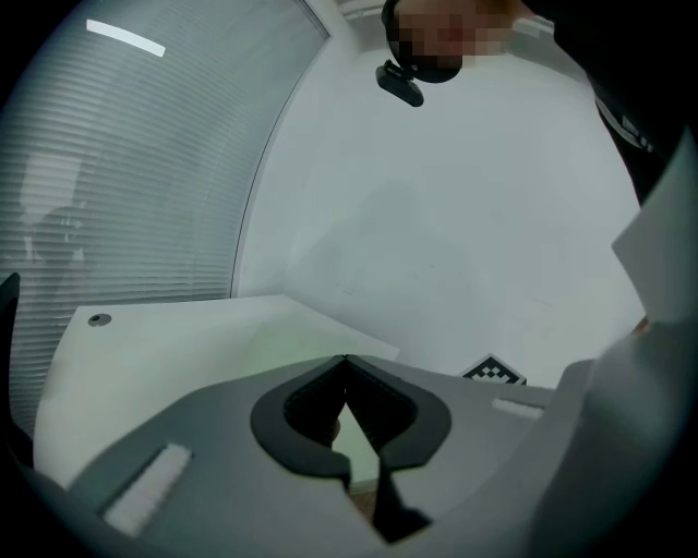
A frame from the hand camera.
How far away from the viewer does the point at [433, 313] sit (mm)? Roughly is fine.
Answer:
Depth: 591 mm.
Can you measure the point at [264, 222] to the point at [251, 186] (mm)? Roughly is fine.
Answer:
The distance is about 167 mm.
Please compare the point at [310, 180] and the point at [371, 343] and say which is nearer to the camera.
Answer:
The point at [371, 343].
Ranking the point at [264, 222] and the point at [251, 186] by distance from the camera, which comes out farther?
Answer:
The point at [264, 222], I'd say.
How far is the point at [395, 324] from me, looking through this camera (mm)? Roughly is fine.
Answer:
The depth is 649 mm.
